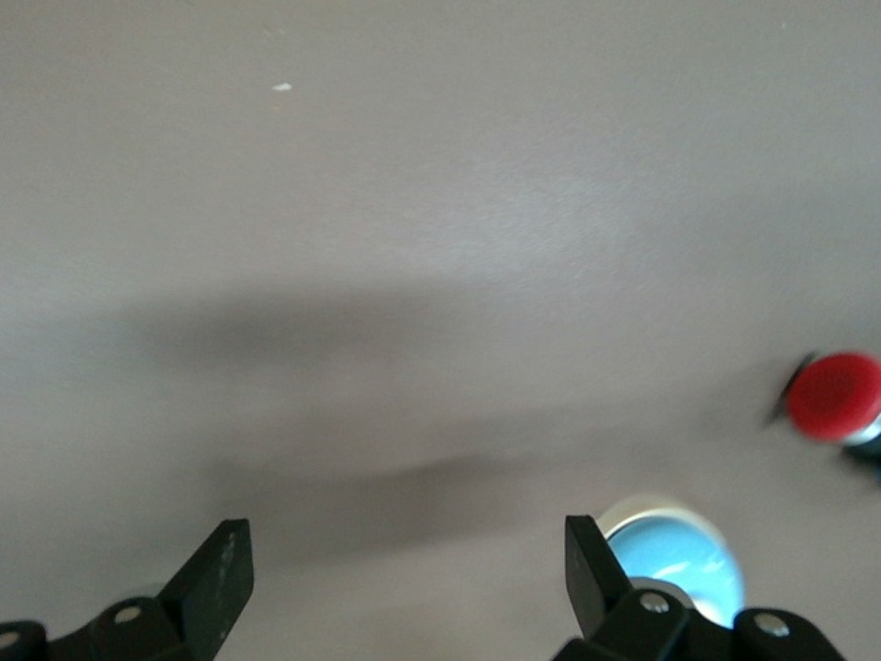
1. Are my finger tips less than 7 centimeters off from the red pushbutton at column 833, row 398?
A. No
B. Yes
A
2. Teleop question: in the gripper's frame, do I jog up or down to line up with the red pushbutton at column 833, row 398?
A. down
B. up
B
